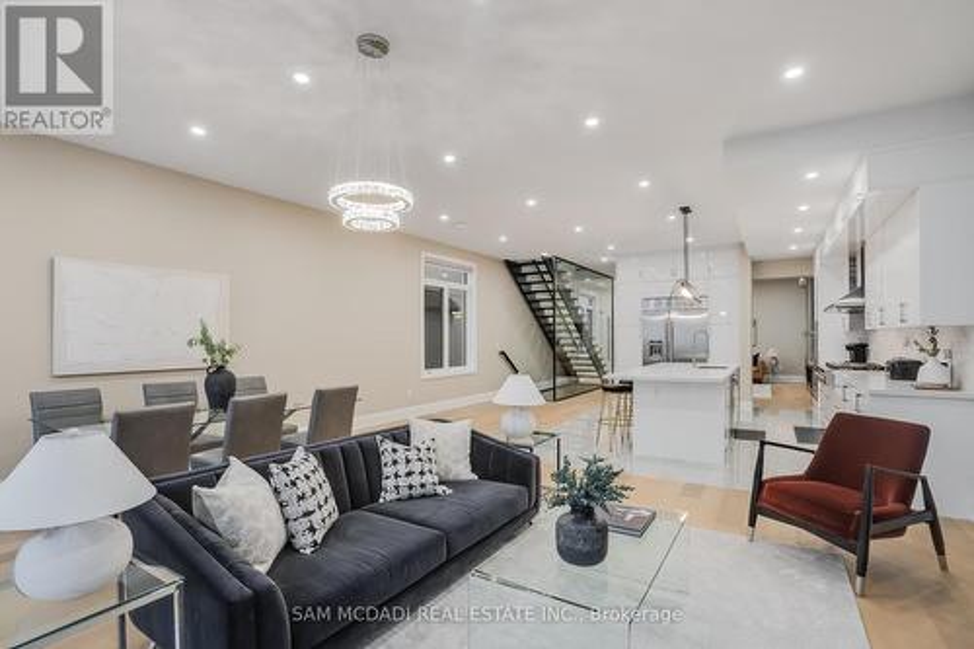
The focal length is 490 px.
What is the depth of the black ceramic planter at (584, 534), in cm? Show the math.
Edge pixels: (584, 508), (583, 566)
True size ≈ 26.9 cm
Size in pixels = √((584 − 583)² + (566 − 508)²) = 58 px
Depth = focal length × true size ÷ size in pixels = 490 × 26.9 ÷ 58 = 227.3 cm
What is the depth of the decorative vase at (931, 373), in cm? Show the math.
Edge pixels: (917, 373), (951, 373)
True size ≈ 28.3 cm
Size in pixels = 951 − 917 = 34 px
Depth = focal length × true size ÷ size in pixels = 490 × 28.3 ÷ 34 = 407.9 cm
